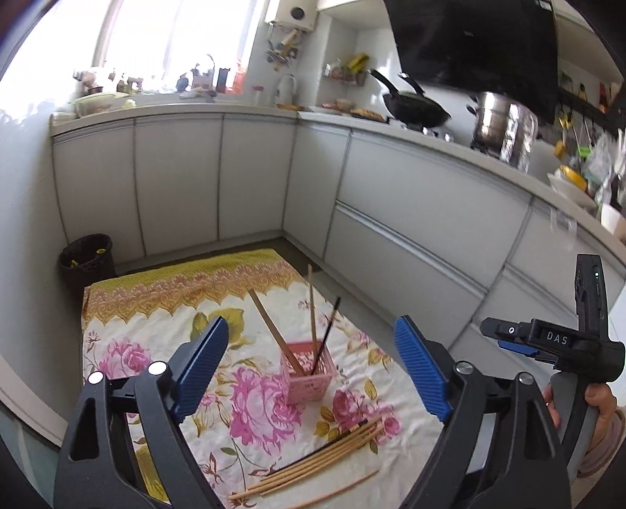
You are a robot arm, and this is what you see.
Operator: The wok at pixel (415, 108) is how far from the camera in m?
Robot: Roughly 0.806 m from the viewpoint.
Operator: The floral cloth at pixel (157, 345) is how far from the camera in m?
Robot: Roughly 0.396 m from the viewpoint.
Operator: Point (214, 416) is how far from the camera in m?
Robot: Roughly 0.316 m from the viewpoint.
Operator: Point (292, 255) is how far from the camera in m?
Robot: Roughly 1.387 m from the viewpoint.
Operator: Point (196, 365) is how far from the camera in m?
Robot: Roughly 0.075 m from the viewpoint.
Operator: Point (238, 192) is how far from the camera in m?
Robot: Roughly 1.150 m from the viewpoint.
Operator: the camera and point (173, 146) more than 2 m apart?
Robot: no
